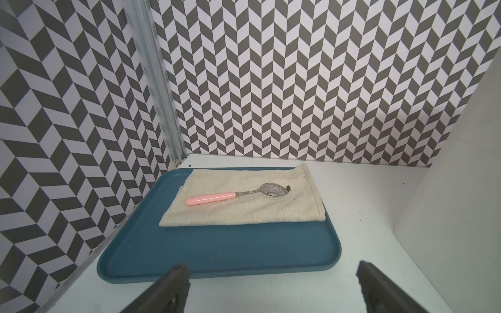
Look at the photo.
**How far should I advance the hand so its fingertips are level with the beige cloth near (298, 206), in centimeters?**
17.3 centimeters

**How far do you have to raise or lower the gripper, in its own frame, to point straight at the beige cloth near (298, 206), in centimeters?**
10.3 centimeters down

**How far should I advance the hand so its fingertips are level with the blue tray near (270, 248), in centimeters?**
11.2 centimeters

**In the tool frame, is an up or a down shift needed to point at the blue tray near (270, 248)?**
down

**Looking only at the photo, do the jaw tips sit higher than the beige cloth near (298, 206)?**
no

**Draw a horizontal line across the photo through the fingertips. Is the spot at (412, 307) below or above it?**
below

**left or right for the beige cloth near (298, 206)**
right

